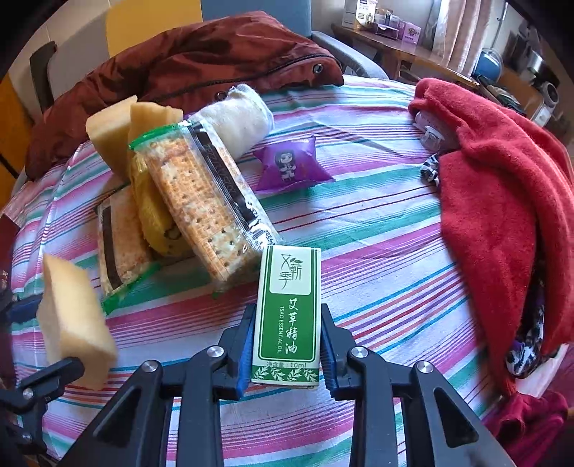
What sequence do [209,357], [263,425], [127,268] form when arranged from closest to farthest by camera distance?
1. [209,357]
2. [263,425]
3. [127,268]

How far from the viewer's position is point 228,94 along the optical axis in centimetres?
16.1

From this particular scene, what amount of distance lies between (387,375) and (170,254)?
5.42 inches

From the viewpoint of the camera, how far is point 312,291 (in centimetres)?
10.5

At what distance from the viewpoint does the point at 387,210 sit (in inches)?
6.55

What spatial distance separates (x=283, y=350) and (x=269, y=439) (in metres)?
0.07

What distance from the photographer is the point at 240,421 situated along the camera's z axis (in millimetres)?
101

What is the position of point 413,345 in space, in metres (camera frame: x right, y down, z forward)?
(0.085, 0.062, 0.120)

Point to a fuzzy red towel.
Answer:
(503,186)

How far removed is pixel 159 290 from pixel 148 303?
0.01 meters

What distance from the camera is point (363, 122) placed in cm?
21.7

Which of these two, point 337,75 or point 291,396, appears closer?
point 291,396

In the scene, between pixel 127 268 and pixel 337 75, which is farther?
pixel 337 75

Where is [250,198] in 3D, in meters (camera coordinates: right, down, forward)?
(-0.021, -0.031, 0.126)

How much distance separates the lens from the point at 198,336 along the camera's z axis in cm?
12.4

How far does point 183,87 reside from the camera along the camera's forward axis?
0.20 meters

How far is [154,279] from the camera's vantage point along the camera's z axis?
0.458 ft

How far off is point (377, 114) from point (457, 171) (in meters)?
0.13

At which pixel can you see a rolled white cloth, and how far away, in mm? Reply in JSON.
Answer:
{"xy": [240, 115], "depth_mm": 156}

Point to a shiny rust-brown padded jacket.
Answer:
[187, 61]
